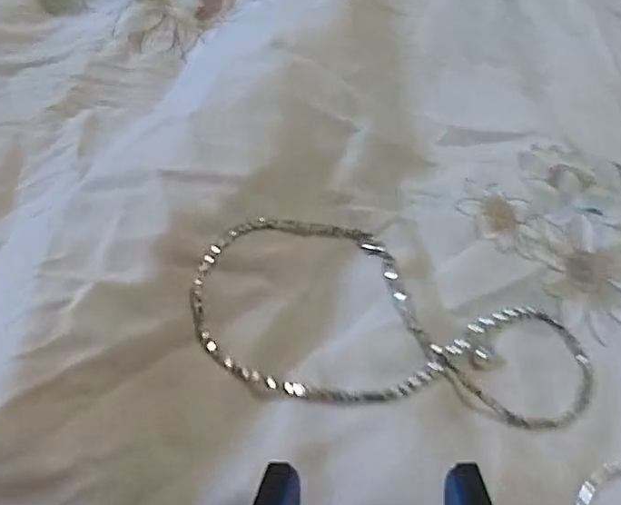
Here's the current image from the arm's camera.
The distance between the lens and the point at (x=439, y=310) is 7.6 inches.
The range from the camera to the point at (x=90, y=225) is 6.2 inches.
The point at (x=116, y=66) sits 9.3 inches from the camera.
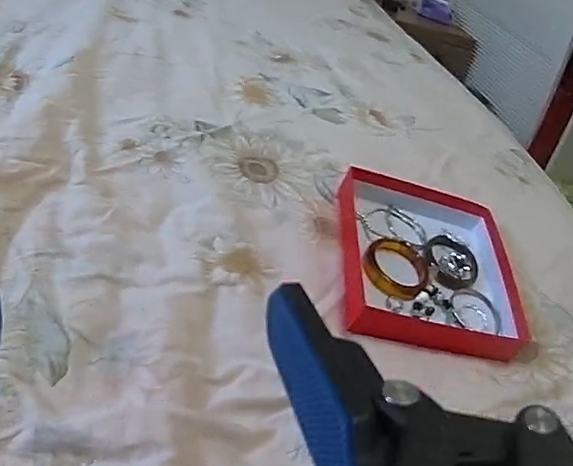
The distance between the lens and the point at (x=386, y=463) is 3.1 inches.
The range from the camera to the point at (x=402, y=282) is 21.2 inches.
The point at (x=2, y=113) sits 21.1 inches from the camera.
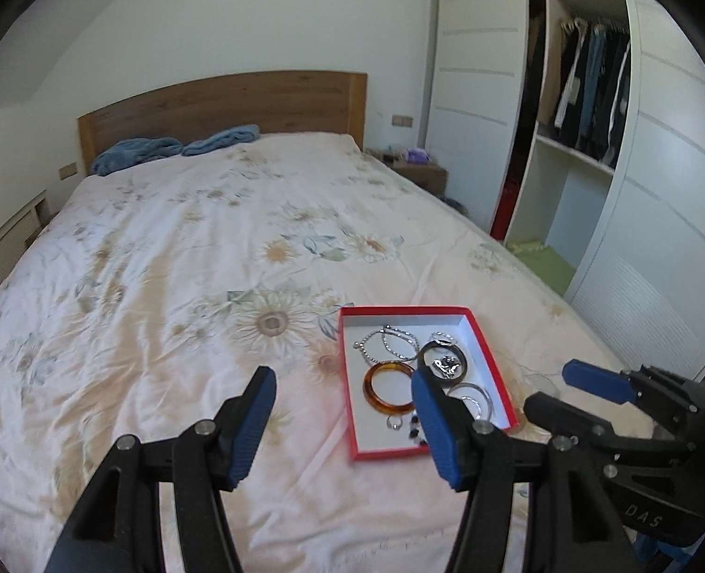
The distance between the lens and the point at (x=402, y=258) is 22.6 inches.
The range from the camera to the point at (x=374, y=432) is 11.7 inches.
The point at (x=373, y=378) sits 14.0 inches from the camera.
